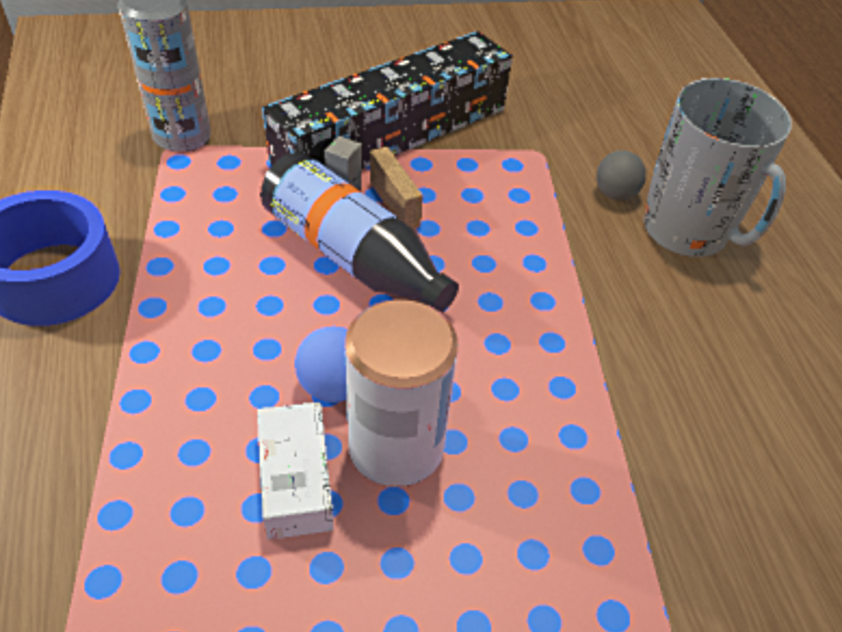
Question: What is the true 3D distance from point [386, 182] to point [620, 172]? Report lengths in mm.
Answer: Around 210 mm.

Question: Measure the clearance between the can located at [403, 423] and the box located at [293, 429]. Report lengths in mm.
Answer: Around 16 mm.

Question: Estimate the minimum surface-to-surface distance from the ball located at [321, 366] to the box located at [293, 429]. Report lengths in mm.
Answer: Around 9 mm.

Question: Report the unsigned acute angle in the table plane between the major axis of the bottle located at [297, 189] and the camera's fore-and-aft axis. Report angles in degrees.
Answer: Around 50°.

